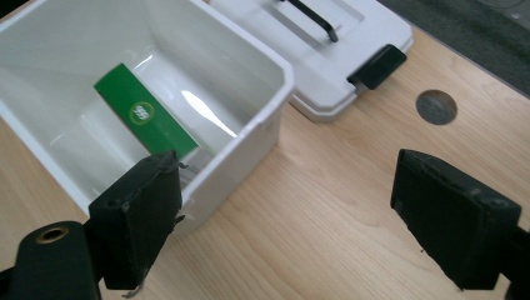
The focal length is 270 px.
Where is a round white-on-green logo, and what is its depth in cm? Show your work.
Position in the image: (143, 109)
Edge pixels: (132, 121), (150, 103)
Size in the image = √((150 − 132)² + (121 − 103)²) = 25 px
Actual size ≈ 1.7 cm
Depth = focal length × actual size ÷ size in the image = 270 × 1.7 ÷ 25 = 18.4 cm
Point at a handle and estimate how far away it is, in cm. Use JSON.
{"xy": [315, 15], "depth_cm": 30.5}
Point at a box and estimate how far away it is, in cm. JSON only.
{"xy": [194, 58], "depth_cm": 32.5}
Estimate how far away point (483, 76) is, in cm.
34.3
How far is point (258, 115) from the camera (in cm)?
21.1
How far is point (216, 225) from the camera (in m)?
0.30
